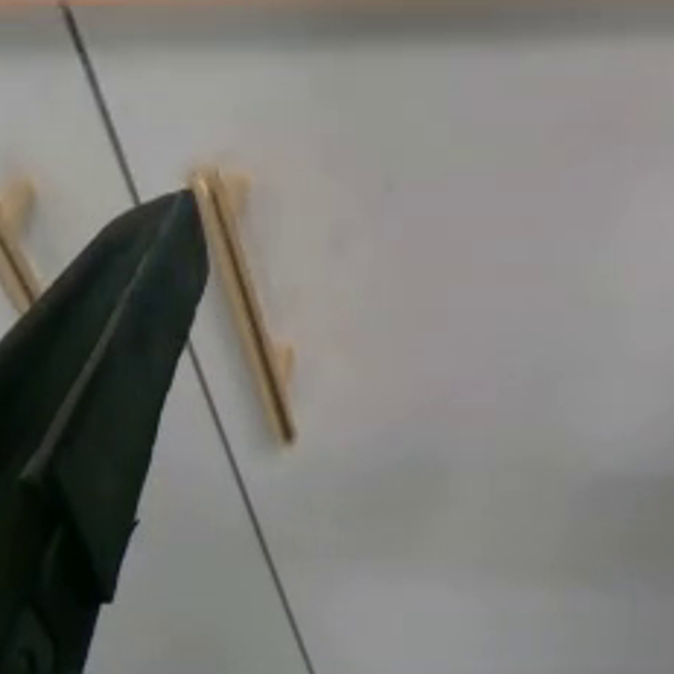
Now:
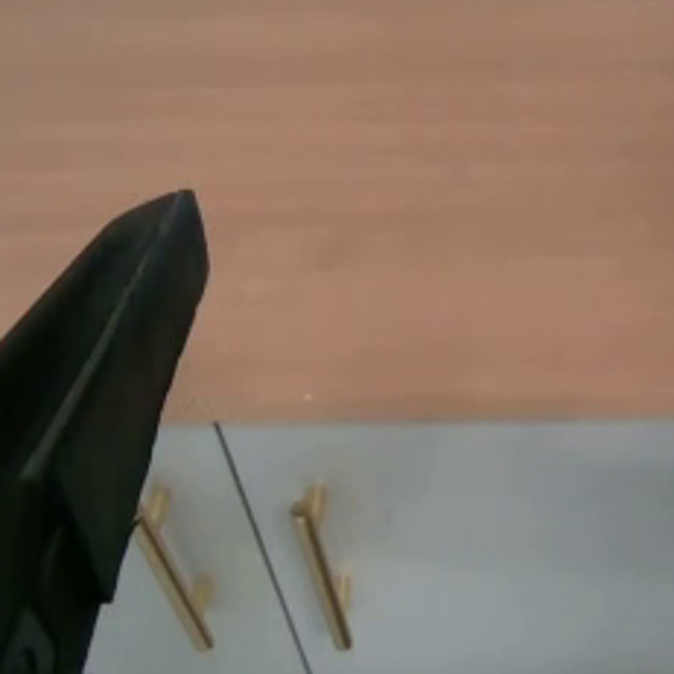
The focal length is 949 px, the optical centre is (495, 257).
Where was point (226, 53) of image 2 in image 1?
out of view
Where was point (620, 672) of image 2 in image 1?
[648, 527]
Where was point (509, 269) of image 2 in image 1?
out of view
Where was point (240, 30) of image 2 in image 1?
out of view
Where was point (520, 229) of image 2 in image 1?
out of view
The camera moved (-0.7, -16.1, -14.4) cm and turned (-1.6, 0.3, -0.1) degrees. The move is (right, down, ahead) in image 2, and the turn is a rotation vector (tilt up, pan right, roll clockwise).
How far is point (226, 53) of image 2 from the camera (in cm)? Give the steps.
Match in image 1: out of view, so can't triangulate
Estimated depth ≈ 60.6 cm
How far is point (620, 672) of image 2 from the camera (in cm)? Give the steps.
Match in image 1: (648, 527)
Lens distortion: small
Corrected for the turn = (648, 527) rotated by (1.6, -0.3, 0.1) degrees = (641, 499)
Parallax in y = 499 - 672 = -173 px
Pixels from centre = 499 - 257 = 242 px
Depth = (focal length * move down - pixels from centre * move ahead) / parallax = (949 * (-16.1) - 242 * (-14.4)) / (-173) = (-15278.9 - (-3484.8)) / (-173) = -11794.1 / (-173) = 68.2 cm
